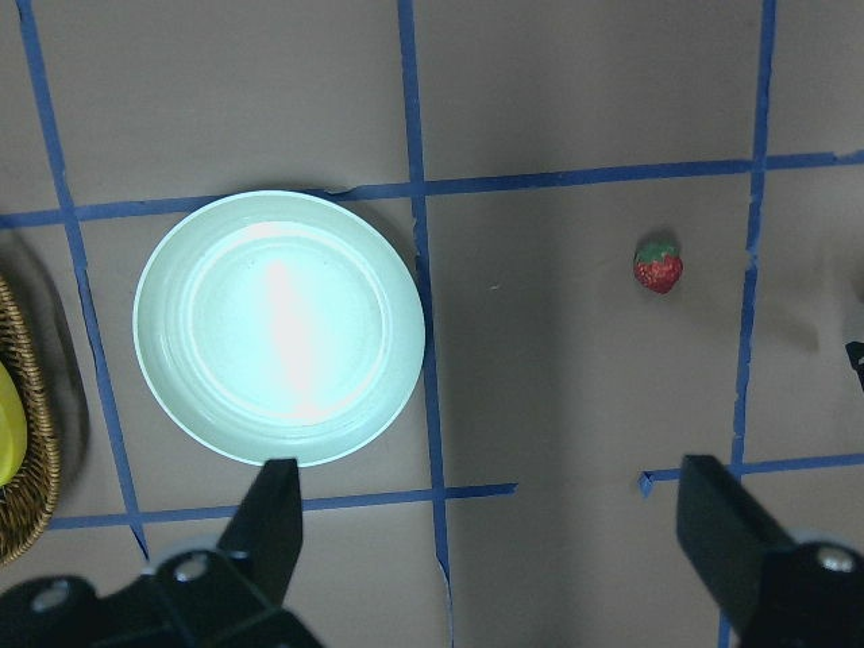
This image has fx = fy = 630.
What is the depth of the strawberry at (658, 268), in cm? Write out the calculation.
True size ≈ 3.3 cm
Edge pixels: (658, 243), (658, 292)
Apparent size = 292 - 243 = 49 px
Depth = focal length * true size / apparent size = 630 * 3.3 / 49 = 42.4 cm
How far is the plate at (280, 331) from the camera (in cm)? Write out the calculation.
True size ≈ 19.7 cm
Edge pixels: (133, 323), (423, 331)
Apparent size = sqrt((423 - 133)^2 + (331 - 323)^2) = 290 px
Depth = focal length * true size / apparent size = 630 * 19.7 / 290 = 42.8 cm
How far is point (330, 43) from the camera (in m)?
0.41
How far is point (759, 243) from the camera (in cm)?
45.6
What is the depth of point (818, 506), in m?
0.52
